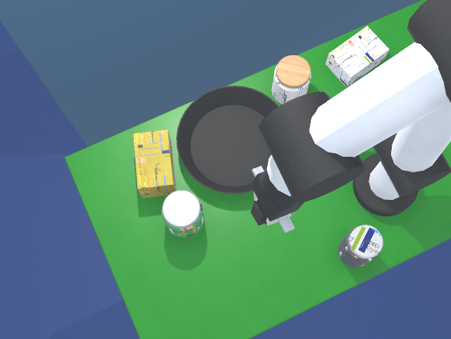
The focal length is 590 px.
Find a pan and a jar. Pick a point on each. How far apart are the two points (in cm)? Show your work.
Pan: at (225, 138), depth ≈ 126.6 cm
Jar: at (291, 78), depth ≈ 119.9 cm
Difference in the image plane ≈ 17.9 cm
Depth difference = 126.6 − 119.9 = 6.7 cm
Distance = √(difference in the image plane² + depth difference²) = √(17.9² + 6.7²) = 19.1 cm
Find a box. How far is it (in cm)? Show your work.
Pixel: (356, 56)
Edges: (333, 73), (380, 39)
Size in pixels = √((380 − 333)² + (73 − 39)²) = 58 px
True size ≈ 12.1 cm
Distance from the camera = focal length × true size ÷ size in pixels = 590 × 12.1 ÷ 58 = 123.1 cm
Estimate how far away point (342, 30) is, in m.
2.233
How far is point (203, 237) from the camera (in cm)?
120.7
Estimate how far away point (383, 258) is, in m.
1.192
